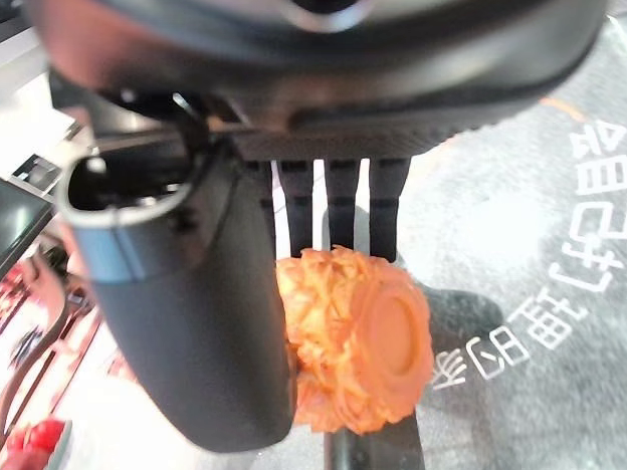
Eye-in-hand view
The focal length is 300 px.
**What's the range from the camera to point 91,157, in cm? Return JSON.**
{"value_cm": 4.7}

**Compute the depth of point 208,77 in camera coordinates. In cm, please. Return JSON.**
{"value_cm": 4.6}

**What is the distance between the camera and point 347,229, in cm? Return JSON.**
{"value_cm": 12.8}

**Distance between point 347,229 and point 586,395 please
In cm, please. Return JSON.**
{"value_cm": 9.2}

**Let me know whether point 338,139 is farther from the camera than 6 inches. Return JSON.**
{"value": false}

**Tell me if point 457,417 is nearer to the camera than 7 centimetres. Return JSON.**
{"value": false}

